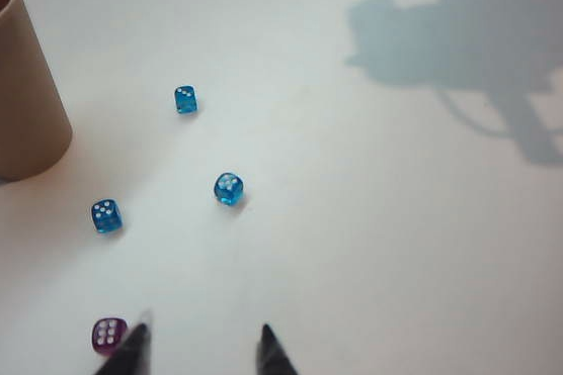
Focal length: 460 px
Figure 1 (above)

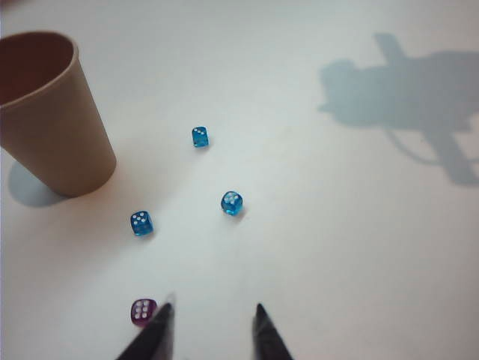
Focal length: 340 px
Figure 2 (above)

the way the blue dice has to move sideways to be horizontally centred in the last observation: right.
